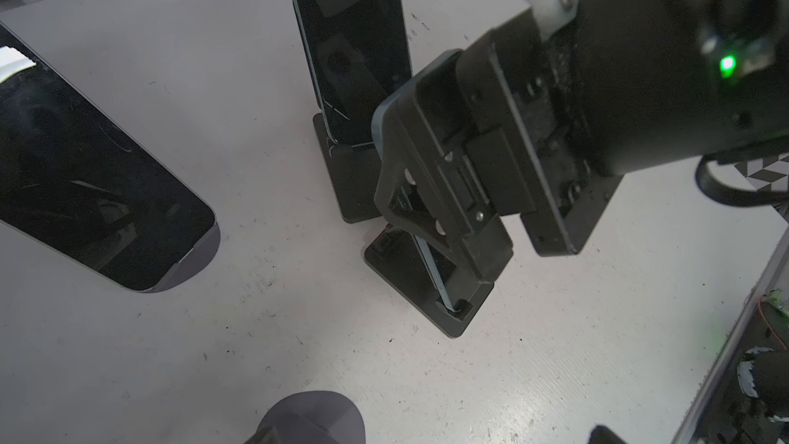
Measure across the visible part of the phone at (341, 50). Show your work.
Real size ~ 7.5 cm
Edge pixels: (306, 56), (407, 40)
Apparent size = sqrt((407 - 306)**2 + (56 - 40)**2) = 102 px
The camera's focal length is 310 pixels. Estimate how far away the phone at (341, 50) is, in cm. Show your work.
Distance from the camera = focal length * real size / apparent size = 310 * 7.5 / 102 = 22.8 cm
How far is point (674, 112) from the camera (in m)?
0.077
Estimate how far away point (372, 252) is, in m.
0.289
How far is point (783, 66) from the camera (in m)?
0.063
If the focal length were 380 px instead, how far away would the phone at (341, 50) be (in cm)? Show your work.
Distance from the camera = focal length * real size / apparent size = 380 * 7.5 / 102 = 27.9 cm
